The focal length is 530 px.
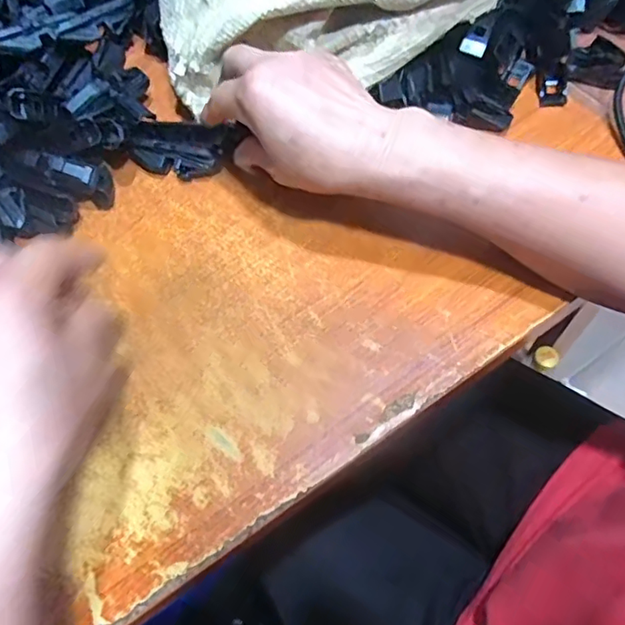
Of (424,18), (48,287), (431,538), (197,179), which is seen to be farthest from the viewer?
(431,538)

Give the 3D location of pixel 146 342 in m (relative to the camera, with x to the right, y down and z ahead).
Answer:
(-0.108, 0.020, 0.344)

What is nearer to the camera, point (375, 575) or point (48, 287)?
point (48, 287)

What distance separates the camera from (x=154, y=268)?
1.218 feet

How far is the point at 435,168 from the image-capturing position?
11.11 inches

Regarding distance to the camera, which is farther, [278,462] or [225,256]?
[225,256]

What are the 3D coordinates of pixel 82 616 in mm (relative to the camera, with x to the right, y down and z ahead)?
(-120, 158, 275)

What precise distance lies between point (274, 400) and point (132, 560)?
4.49 inches

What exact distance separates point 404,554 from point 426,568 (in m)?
0.020

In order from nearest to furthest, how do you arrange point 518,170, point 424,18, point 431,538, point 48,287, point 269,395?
point 48,287 < point 518,170 < point 269,395 < point 424,18 < point 431,538

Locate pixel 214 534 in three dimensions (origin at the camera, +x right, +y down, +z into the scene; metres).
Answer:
(-0.053, 0.120, 0.286)

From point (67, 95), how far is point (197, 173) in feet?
0.496

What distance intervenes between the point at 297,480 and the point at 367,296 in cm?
12.1

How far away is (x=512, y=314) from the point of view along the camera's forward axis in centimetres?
32.3

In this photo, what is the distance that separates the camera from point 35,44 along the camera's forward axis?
1.463ft

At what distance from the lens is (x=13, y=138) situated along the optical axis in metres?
0.388

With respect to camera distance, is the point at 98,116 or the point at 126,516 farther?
the point at 98,116

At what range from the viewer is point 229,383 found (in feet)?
1.066

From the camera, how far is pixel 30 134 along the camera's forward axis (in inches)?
15.60

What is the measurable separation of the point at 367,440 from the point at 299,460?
40mm

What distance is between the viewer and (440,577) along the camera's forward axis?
43.9 cm

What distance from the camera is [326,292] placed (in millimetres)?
345
